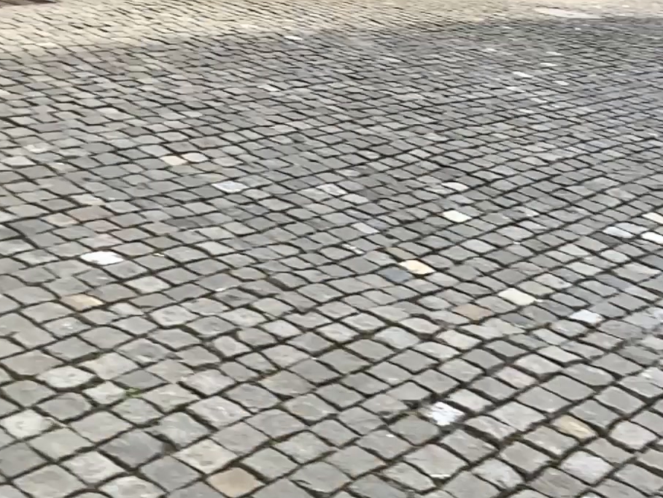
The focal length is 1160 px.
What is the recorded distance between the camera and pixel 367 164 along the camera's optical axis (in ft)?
15.4

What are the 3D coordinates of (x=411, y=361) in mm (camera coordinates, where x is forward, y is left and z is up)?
(3033, -207, -291)

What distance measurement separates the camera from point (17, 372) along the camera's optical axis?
2791 millimetres

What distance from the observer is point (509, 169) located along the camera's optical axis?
15.9ft

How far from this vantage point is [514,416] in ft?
9.16

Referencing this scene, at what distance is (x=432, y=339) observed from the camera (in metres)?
3.18

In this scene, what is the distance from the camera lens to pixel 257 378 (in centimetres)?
286

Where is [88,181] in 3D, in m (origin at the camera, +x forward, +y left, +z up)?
(4.13, 0.85, 0.24)

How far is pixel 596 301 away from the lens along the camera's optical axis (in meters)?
3.57

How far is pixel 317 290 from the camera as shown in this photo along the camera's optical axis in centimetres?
342

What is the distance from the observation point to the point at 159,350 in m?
2.95
